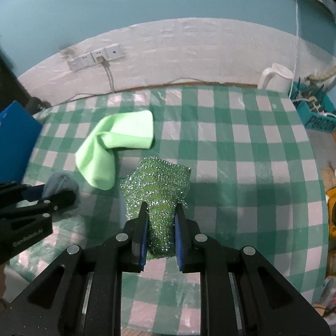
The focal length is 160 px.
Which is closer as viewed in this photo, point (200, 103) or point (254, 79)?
point (200, 103)

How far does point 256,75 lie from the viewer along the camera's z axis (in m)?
0.68

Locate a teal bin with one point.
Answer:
[316,116]

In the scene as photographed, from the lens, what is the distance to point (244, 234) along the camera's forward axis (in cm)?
18.2

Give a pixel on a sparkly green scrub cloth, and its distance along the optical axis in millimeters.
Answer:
(159, 181), 128 millimeters

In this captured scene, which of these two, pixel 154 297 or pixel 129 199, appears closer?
pixel 129 199

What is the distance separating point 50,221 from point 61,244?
139 millimetres

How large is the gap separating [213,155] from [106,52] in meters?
0.78

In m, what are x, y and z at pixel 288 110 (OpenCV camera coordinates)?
(0.239, -0.112, 0.233)

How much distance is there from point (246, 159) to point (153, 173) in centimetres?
16.4

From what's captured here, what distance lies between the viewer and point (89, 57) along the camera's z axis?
2.031 feet

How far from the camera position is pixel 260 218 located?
0.610 ft

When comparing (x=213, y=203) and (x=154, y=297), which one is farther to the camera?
(x=213, y=203)

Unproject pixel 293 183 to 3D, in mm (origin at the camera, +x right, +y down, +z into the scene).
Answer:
(195, 23, 189)

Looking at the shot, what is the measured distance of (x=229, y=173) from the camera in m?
0.22

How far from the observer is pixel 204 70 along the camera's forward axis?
71.1 centimetres

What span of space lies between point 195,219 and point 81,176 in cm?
19.8

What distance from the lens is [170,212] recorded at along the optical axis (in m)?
0.11

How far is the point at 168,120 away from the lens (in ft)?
0.88
